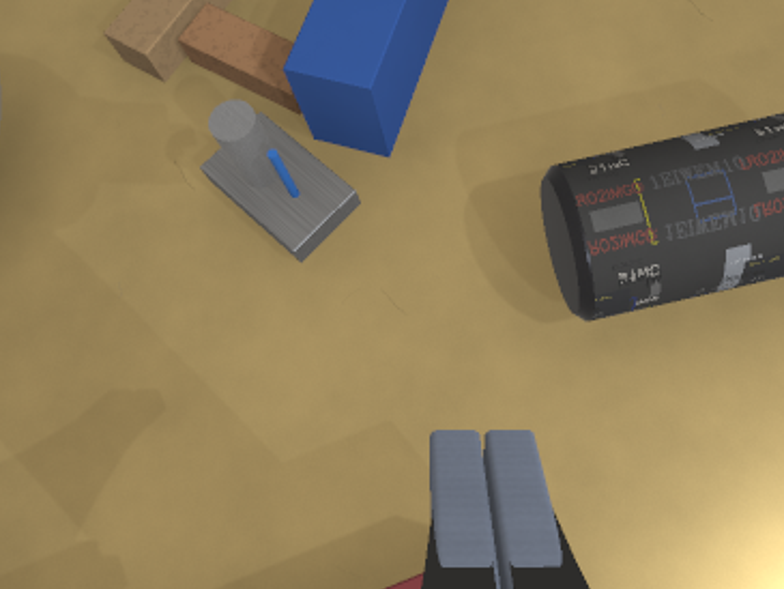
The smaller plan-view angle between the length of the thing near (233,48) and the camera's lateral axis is 31 deg.
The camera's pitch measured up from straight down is 20 deg.
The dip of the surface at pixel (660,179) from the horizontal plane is 9 deg.
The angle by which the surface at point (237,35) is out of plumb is 90 deg.
